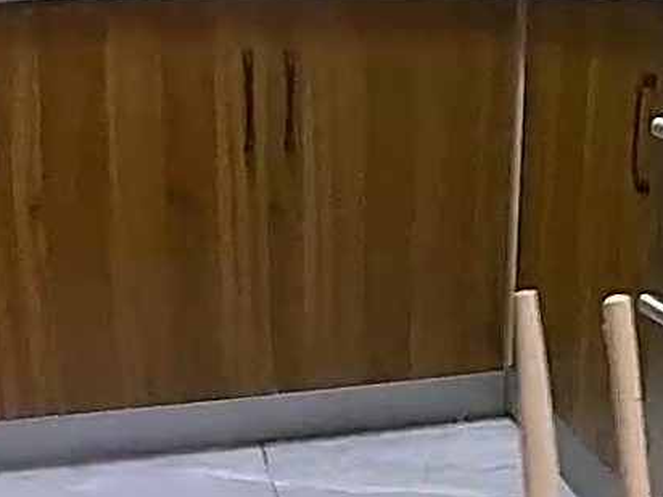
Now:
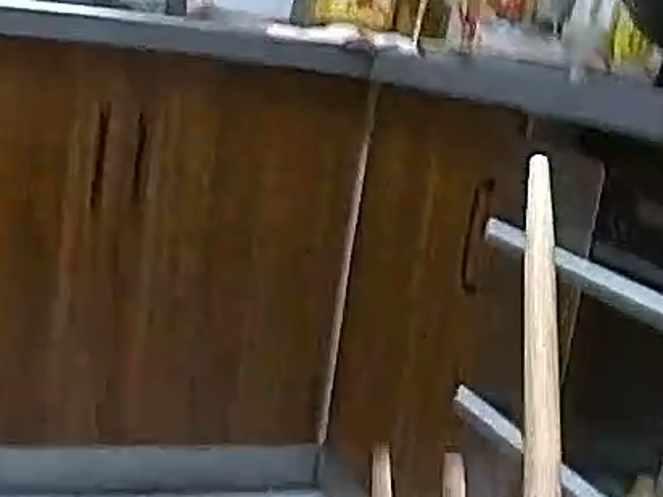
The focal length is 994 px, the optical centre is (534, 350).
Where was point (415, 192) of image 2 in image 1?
[576, 98]
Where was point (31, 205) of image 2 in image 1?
[183, 159]
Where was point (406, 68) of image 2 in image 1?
out of view
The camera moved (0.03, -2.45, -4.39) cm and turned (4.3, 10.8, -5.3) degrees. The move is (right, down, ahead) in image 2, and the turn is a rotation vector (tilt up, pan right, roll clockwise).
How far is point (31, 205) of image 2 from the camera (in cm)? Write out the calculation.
In image 1: (183, 159)
Lens distortion: too large to triangulate
Estimated depth ~ 134.8 cm
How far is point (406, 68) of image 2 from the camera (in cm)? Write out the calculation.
In image 1: out of view, so can't triangulate
Estimated depth ~ 142.7 cm
